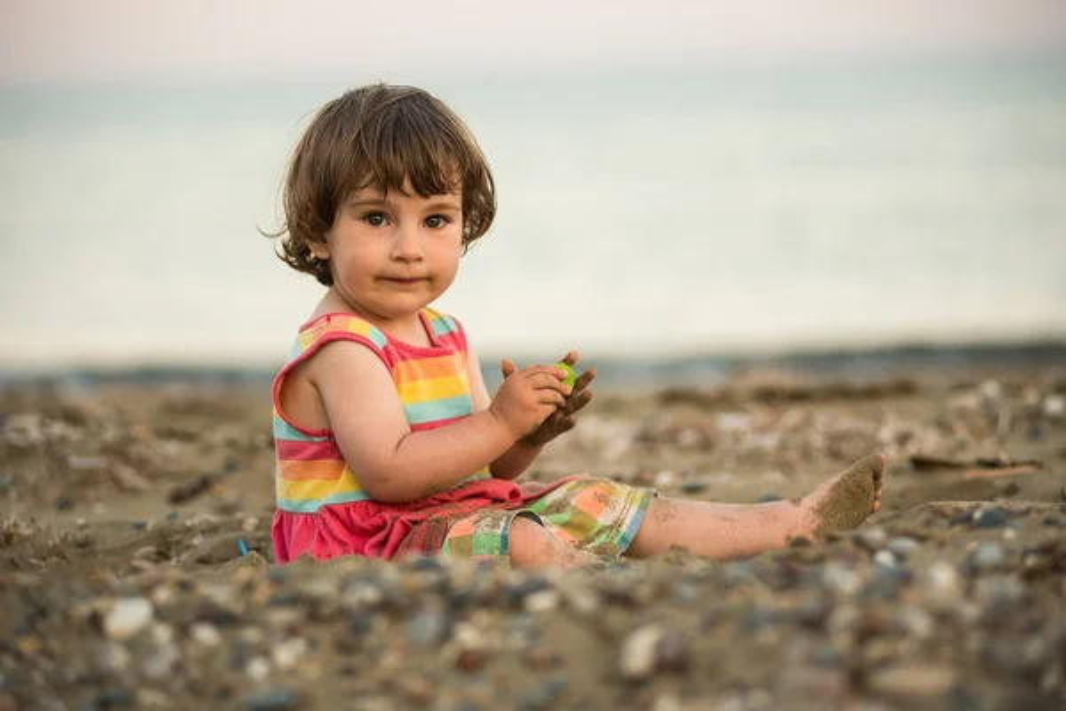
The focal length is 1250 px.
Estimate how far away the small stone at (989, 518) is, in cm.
347.3
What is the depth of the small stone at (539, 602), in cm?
288.3
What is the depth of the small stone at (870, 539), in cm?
335.2
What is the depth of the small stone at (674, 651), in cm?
257.4
